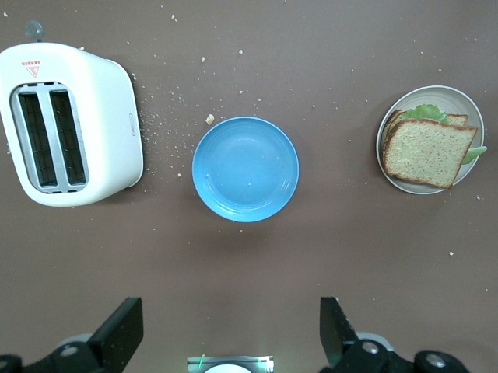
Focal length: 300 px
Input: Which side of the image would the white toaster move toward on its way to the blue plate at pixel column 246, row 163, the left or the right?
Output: right
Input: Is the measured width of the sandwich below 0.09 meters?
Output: no
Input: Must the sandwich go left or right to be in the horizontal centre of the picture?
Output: left
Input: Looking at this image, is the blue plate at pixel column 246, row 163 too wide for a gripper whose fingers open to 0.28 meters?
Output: no
